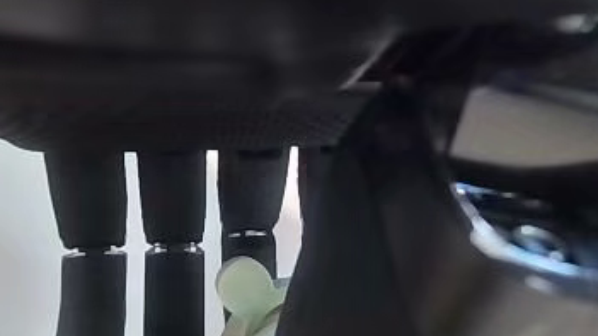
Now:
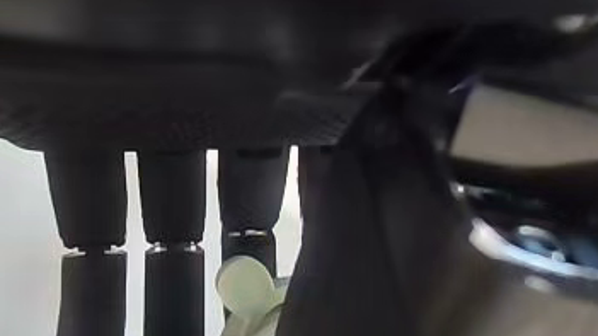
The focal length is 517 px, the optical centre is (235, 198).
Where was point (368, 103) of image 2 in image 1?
on the gripper
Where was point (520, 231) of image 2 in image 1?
on the gripper
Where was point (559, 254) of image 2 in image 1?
on the gripper
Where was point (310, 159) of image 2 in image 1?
on the gripper
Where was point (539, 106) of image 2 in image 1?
on the gripper
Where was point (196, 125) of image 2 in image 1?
on the gripper
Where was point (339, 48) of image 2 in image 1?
on the gripper
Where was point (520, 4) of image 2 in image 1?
on the gripper
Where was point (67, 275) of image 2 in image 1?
on the gripper
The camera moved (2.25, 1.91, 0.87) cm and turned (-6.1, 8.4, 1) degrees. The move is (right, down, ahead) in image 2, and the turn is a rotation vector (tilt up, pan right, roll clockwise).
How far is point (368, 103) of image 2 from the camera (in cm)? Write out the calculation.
Same point in image 1: it moves with the camera, so can't triangulate
Depth by eye: about 6.0 cm
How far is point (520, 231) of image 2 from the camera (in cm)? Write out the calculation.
Same point in image 1: it moves with the camera, so can't triangulate
Depth by eye: about 5.6 cm
